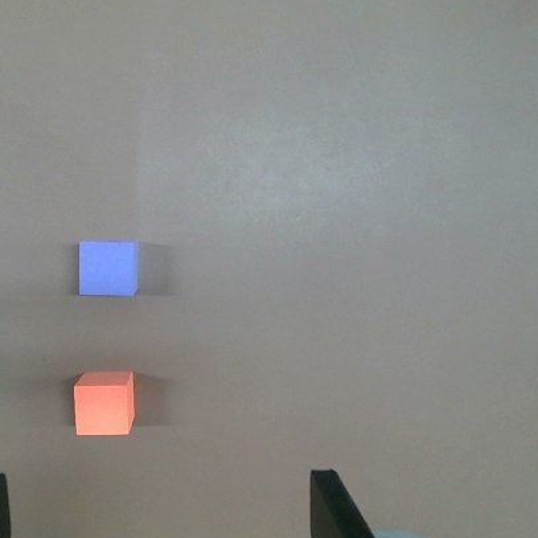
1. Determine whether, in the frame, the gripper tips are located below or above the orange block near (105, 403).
below
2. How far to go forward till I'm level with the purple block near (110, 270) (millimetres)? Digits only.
413
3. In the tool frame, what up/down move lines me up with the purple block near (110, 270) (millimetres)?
up 39
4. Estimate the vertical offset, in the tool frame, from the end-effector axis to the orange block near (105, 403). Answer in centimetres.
down 11.7
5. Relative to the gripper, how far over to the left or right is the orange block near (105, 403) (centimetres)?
left 8.8
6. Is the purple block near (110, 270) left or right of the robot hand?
left
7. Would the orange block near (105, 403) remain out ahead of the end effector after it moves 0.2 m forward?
yes
